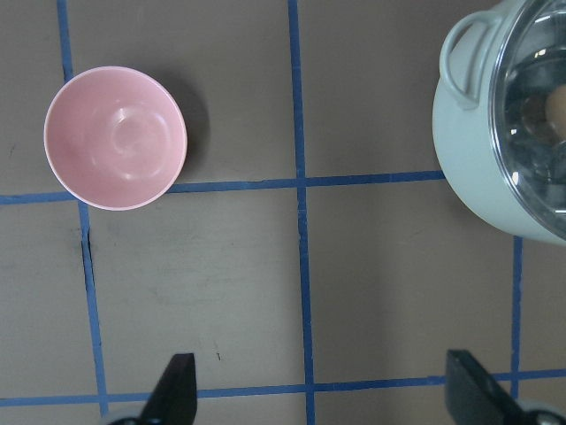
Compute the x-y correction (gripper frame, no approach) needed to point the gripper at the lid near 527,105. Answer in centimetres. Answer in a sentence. In the gripper frame, pointing the fingers straight at the lid near 527,105 calls for a shift of 22.5 cm right and 13.7 cm up.
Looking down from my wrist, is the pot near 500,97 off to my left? no
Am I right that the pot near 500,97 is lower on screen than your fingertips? No.
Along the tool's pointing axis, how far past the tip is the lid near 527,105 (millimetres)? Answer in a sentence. Along where the gripper points, the separation between its tips and the lid near 527,105 is 254 mm.
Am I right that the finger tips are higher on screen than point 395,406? Yes.
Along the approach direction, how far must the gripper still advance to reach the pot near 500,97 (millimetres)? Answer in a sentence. The along-axis distance from the fingertips to the pot near 500,97 works out to 160 mm.
